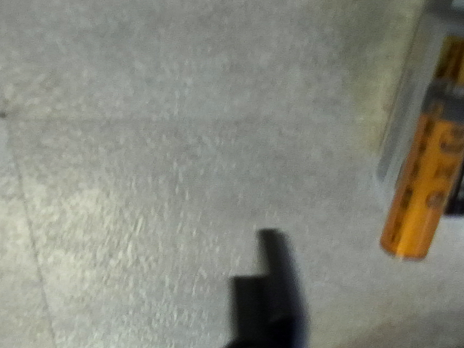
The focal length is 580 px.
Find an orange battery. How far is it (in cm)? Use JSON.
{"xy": [447, 117], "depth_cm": 15.0}
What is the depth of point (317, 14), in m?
0.169
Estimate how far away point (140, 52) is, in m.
0.177
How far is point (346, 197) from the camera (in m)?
0.202
